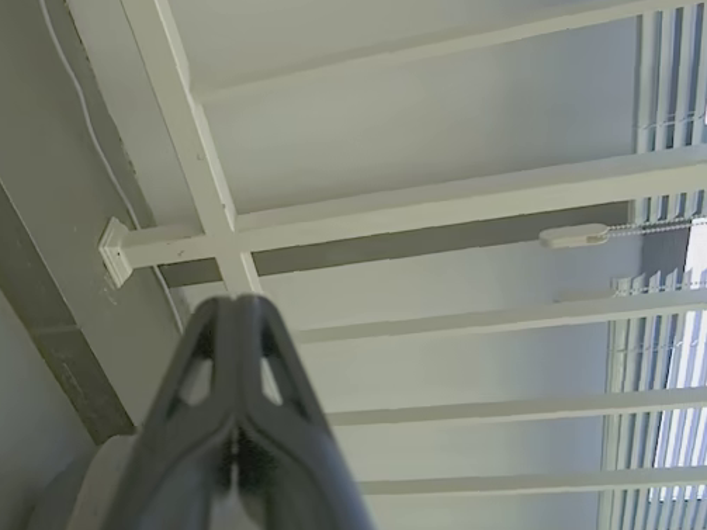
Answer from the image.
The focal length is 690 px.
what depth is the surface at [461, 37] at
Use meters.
0.716 meters
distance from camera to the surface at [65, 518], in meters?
0.653 meters
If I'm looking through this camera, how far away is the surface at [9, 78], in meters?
0.681 meters
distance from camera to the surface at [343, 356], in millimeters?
1203 millimeters
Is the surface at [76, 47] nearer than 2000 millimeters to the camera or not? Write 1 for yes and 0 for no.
1
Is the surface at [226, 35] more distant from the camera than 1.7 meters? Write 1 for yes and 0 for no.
0
